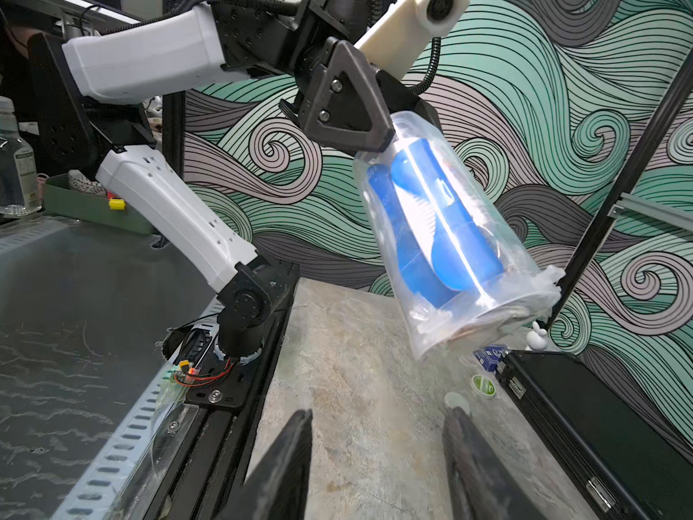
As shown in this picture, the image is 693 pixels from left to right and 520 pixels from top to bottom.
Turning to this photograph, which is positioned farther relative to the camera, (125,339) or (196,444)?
(125,339)

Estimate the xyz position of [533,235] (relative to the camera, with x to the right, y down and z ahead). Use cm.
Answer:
(50.8, -6.3, 74.6)

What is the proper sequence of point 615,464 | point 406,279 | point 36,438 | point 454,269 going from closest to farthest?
point 454,269 → point 406,279 → point 36,438 → point 615,464

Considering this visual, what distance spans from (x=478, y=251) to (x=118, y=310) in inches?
22.24

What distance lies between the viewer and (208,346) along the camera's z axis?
0.465 meters

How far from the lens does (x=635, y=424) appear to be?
47.4 centimetres

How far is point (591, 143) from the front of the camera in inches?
25.63

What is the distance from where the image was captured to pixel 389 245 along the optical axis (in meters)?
0.175

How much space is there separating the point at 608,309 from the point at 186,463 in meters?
0.915

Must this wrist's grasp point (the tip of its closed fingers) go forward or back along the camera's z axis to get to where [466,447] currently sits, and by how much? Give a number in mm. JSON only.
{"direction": "back", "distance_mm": 24}

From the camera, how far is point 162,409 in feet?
1.251

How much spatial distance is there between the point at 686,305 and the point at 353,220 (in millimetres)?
712

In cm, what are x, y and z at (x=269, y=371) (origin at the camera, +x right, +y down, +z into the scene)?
(-11.8, 16.3, 47.2)

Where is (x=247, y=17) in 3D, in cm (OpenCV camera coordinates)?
(-8.9, -20.7, 27.3)

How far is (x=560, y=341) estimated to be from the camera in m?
0.784

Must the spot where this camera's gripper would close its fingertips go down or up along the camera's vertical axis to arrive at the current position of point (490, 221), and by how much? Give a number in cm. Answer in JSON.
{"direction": "up", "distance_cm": 6.9}

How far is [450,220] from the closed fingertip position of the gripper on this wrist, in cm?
9.9

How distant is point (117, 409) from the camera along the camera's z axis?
0.371 m

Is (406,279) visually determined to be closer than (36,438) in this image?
Yes

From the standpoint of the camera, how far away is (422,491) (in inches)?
14.60

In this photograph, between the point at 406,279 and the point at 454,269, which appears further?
the point at 406,279

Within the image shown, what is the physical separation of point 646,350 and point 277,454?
0.850 meters

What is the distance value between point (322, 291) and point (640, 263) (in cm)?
74.5

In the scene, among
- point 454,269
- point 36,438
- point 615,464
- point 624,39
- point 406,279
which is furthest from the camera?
point 624,39

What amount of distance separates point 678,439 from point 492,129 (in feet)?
2.246

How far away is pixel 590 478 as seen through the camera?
0.062 meters

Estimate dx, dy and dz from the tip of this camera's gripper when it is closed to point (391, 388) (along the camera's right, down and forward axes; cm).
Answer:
(7.2, 15.8, 41.1)
